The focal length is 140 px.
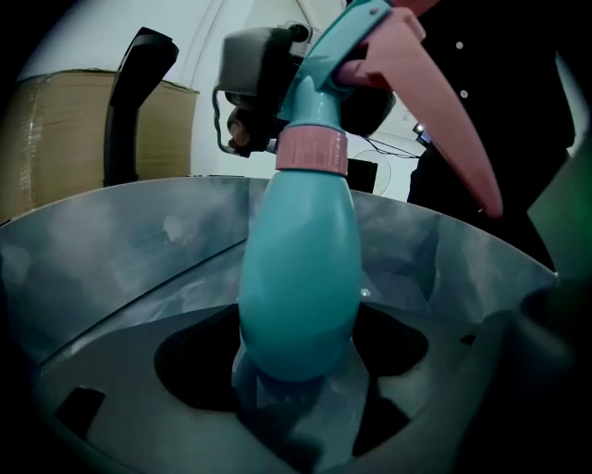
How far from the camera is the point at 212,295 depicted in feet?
0.506

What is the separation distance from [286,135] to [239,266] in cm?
21.3

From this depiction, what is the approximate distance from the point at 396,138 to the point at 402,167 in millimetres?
723

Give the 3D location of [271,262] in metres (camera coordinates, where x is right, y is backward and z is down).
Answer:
(-0.010, -0.053, 0.010)

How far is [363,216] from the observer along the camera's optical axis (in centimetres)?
21.7

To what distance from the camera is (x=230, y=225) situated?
257 mm

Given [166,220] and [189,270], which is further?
[189,270]

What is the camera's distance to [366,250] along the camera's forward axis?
0.231 m

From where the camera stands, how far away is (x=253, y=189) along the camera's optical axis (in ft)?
0.892

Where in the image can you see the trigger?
(435,120)

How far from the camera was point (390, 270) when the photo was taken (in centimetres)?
22.4

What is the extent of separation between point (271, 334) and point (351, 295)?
40 millimetres

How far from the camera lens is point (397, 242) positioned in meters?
0.207

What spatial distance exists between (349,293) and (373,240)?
0.652 ft

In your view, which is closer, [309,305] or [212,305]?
[309,305]

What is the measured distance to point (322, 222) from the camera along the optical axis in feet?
0.170

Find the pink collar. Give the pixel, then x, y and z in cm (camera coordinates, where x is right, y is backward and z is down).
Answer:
[312, 150], at (0.6, -5.1, -3.4)

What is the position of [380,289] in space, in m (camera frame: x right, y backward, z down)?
(0.127, -0.185, 0.081)

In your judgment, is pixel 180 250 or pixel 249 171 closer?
pixel 180 250
